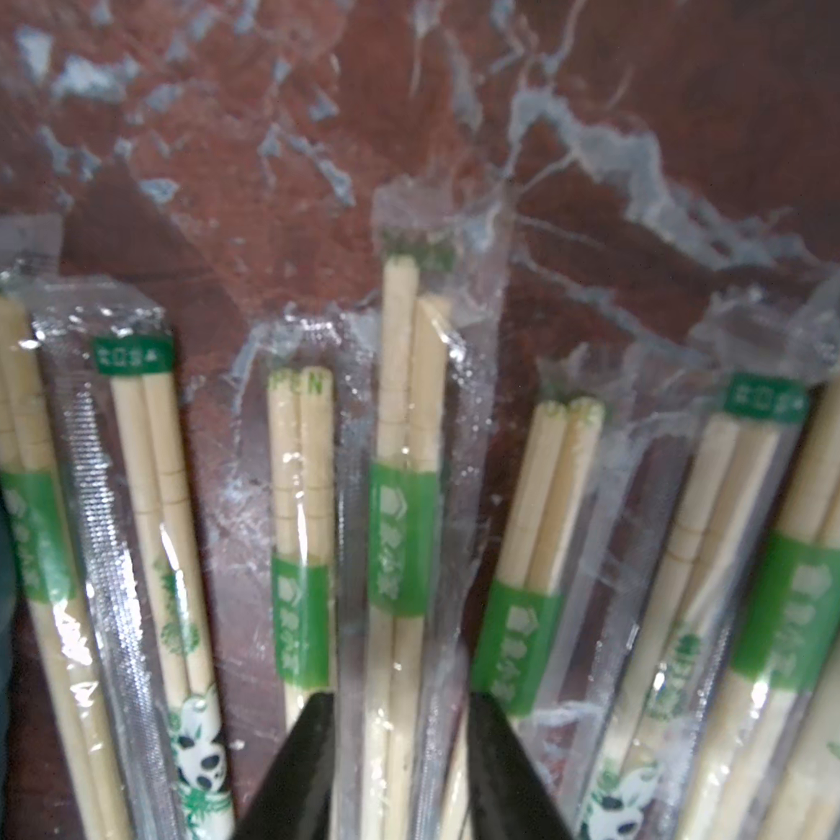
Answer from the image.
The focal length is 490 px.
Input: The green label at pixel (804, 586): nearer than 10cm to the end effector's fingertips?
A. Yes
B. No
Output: A
